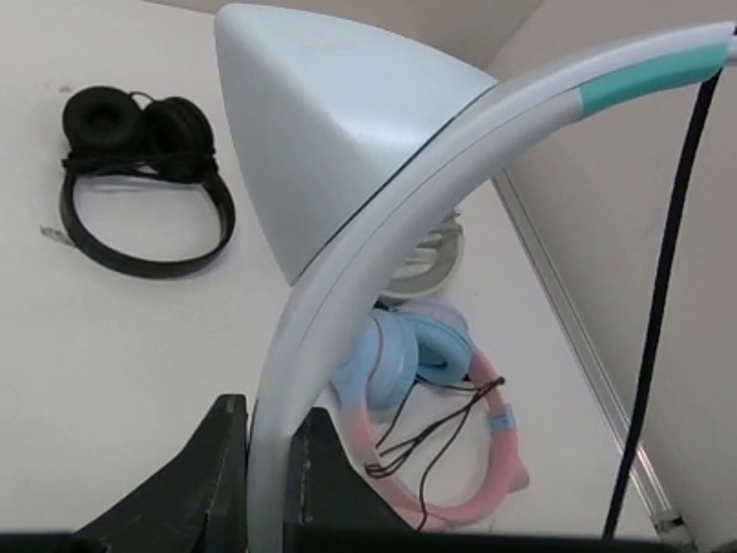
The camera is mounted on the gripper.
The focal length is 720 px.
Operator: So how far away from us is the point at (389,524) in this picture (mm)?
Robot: Around 80 mm
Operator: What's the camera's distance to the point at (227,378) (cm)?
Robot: Around 57.6 cm
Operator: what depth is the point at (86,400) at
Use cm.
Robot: Around 50.2 cm
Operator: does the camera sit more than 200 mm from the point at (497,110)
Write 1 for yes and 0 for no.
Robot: 0
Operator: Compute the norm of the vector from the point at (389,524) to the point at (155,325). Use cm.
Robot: Around 51.8 cm
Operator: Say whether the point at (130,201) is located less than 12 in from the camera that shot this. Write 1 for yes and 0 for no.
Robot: 0
